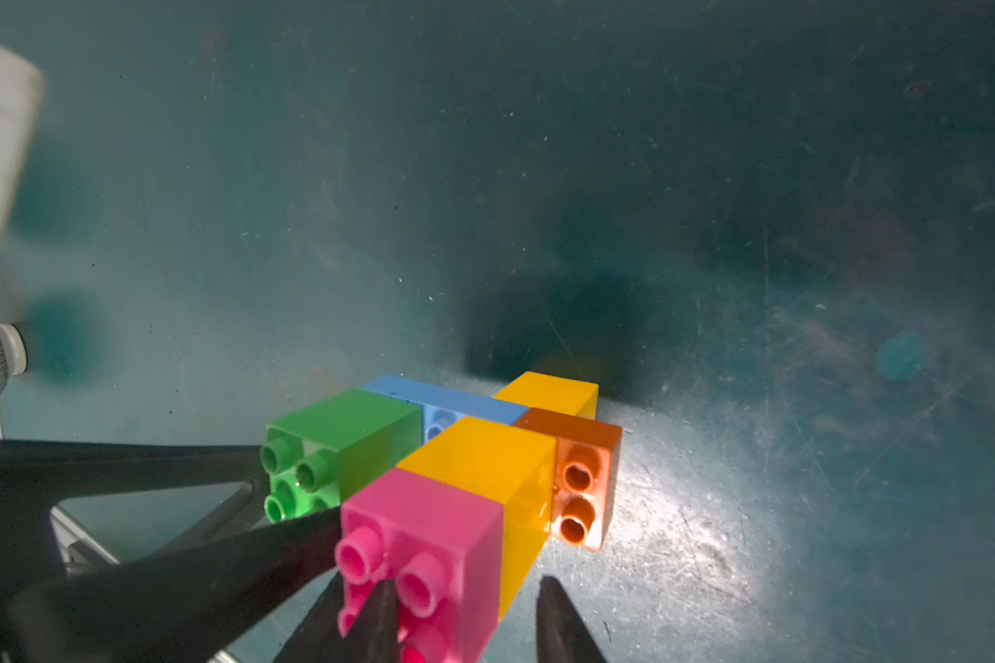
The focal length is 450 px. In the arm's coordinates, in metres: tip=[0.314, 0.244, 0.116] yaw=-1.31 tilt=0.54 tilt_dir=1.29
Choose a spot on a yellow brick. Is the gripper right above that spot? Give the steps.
Yellow brick: at (536, 389)
Where the gripper would land: (455, 609)
Error right in the picture ≈ -0.008 m, after correcting for the viewing angle (in raw pixels, the point is right of the landing spot)
Error up in the picture ≈ 0.024 m
Picture right, in the arm's axes = (cos(yaw), sin(yaw)) = (cos(-1.31), sin(-1.31)) = (0.258, -0.966)
Picture up, in the arm's axes = (-sin(yaw), cos(yaw)) = (0.966, 0.258)
Move = error right × picture right + error up × picture up = -0.008 × (0.258, -0.966) + 0.024 × (0.966, 0.258) = (0.021, 0.014) m
New position = tip + move = (0.314, 0.244) + (0.021, 0.014) = (0.335, 0.258) m
Length of the move = √(0.021² + 0.014²) = 0.025 m
Lined up (within 0.02 m)? 0.025 ≥ 0.02, so no
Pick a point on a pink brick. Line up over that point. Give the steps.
Pink brick: at (422, 538)
Where the gripper would land: (455, 609)
Error right in the picture ≈ -0.002 m
Error up in the picture ≈ 0.019 m
Picture right, in the arm's axes = (cos(yaw), sin(yaw)) = (cos(-1.31), sin(-1.31)) = (0.258, -0.966)
Picture up, in the arm's axes = (-sin(yaw), cos(yaw)) = (0.966, 0.258)
Move = error right × picture right + error up × picture up = -0.002 × (0.258, -0.966) + 0.019 × (0.966, 0.258) = (0.018, 0.007) m
New position = tip + move = (0.314, 0.244) + (0.018, 0.007) = (0.332, 0.251) m
Length of the move = √(0.018² + 0.007²) = 0.019 m
Lined up before moving (within 0.02 m)? 0.019 < 0.02, so yes
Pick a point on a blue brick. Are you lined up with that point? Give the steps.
Blue brick: at (443, 403)
Where the gripper would land: (455, 609)
Error right in the picture ≈ -0.032 m
Error up in the picture ≈ 0.023 m
Picture right, in the arm's axes = (cos(yaw), sin(yaw)) = (cos(-1.31), sin(-1.31)) = (0.258, -0.966)
Picture up, in the arm's axes = (-sin(yaw), cos(yaw)) = (0.966, 0.258)
Move = error right × picture right + error up × picture up = -0.032 × (0.258, -0.966) + 0.023 × (0.966, 0.258) = (0.014, 0.037) m
New position = tip + move = (0.314, 0.244) + (0.014, 0.037) = (0.328, 0.281) m
Length of the move = √(0.014² + 0.037²) = 0.040 m
Lined up (within 0.02 m)? 0.040 ≥ 0.02, so no
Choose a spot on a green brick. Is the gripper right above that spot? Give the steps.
Green brick: at (334, 445)
Where the gripper would land: (455, 609)
Error right in the picture ≈ -0.047 m
Error up in the picture ≈ 0.020 m
Picture right, in the arm's axes = (cos(yaw), sin(yaw)) = (cos(-1.31), sin(-1.31)) = (0.258, -0.966)
Picture up, in the arm's axes = (-sin(yaw), cos(yaw)) = (0.966, 0.258)
Move = error right × picture right + error up × picture up = -0.047 × (0.258, -0.966) + 0.020 × (0.966, 0.258) = (0.007, 0.051) m
New position = tip + move = (0.314, 0.244) + (0.007, 0.051) = (0.321, 0.295) m
Length of the move = √(0.007² + 0.051²) = 0.051 m
Lined up (within 0.02 m)? 0.051 ≥ 0.02, so no
